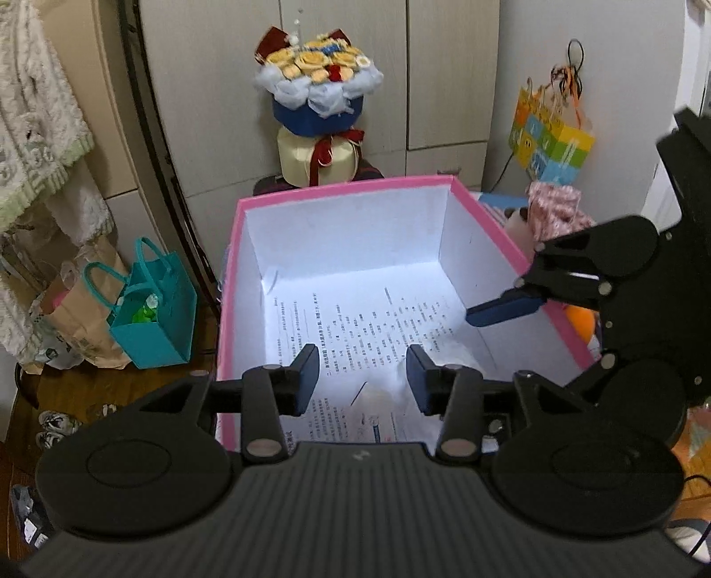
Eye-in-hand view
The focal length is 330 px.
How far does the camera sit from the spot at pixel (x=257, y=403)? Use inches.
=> It's roughly 3.1 inches from the lens.
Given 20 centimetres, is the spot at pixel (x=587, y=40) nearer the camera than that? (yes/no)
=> no
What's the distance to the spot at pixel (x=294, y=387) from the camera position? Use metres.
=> 0.103 metres or so.
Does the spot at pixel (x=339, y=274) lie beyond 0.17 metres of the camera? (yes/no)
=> yes
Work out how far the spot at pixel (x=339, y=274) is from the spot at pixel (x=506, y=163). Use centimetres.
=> My estimate is 97.2 centimetres.
